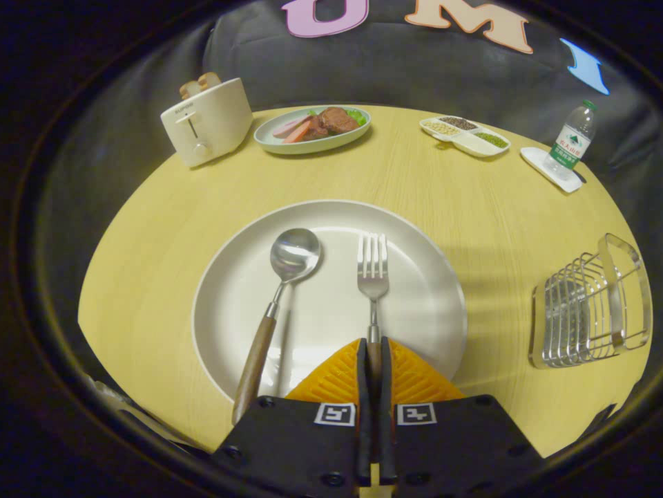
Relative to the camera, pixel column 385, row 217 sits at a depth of 8 inches.
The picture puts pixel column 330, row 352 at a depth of 6 inches.
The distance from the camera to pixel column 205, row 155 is 14 inches.
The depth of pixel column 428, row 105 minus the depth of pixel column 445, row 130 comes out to 6 inches.
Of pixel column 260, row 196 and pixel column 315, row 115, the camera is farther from pixel column 315, row 115.
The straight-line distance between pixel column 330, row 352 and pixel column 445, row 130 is 18 inches.
